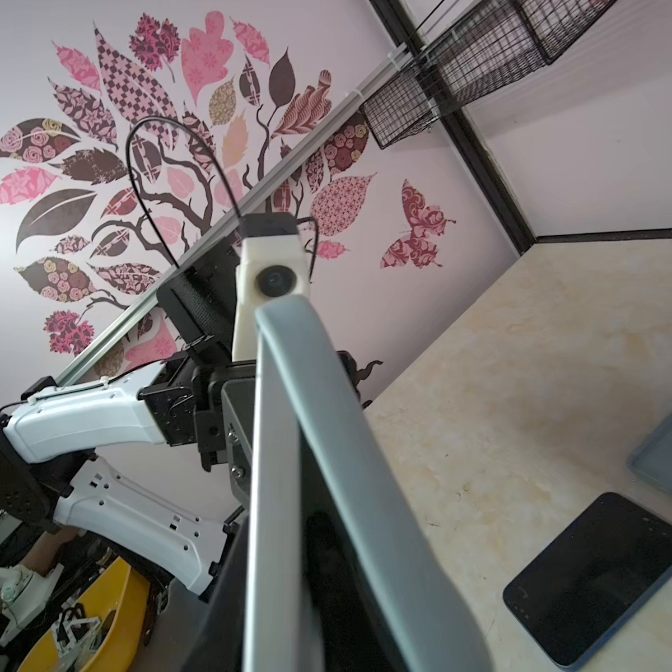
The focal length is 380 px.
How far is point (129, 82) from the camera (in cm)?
66.4
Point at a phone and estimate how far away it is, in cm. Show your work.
Position in the image: (597, 572)
Edges: (532, 637), (654, 515)
Size in pixels = √((654 − 532)² + (637 − 515)²) = 173 px
Real size ≈ 14.5 cm
Distance = focal length × real size / size in pixels = 380 × 14.5 / 173 = 31.8 cm
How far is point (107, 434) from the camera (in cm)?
36.6
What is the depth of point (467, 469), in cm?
49.6
